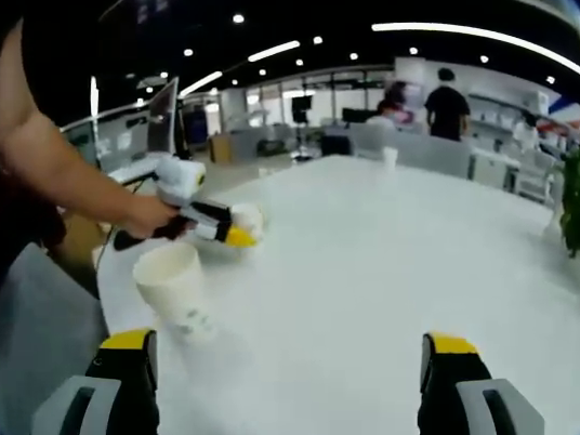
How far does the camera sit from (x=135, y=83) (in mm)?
3911

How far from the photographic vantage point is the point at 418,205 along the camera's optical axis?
0.558 metres

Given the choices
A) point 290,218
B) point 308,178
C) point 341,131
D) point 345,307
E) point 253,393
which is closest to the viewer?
point 253,393

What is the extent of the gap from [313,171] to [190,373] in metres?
0.865

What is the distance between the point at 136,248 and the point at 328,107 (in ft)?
21.068

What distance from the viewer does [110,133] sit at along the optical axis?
13.904ft

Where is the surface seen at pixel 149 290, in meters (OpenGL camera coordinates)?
(-0.127, -0.064, -0.171)

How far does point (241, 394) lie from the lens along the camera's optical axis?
0.165 m

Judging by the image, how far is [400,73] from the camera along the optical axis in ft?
13.502

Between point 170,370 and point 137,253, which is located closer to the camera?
point 170,370

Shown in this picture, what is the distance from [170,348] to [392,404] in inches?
9.80

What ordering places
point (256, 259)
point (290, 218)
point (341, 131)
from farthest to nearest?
1. point (341, 131)
2. point (290, 218)
3. point (256, 259)

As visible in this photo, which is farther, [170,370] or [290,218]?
[290,218]

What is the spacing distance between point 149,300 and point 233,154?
17.749ft

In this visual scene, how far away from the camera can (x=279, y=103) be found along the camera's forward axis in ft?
19.552

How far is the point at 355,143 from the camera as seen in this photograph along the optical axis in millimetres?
2630

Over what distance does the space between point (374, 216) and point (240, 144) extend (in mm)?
5300

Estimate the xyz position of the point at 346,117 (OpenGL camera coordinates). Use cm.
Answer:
(143.9, 256.3, -530.5)

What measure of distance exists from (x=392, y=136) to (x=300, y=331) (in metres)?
1.143

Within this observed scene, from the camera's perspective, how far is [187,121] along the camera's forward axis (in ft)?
17.977

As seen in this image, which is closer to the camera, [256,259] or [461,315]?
[461,315]

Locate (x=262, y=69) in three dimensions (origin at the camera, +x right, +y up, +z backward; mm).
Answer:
(-765, 4298, -5586)

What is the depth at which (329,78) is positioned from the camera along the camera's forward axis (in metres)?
5.477
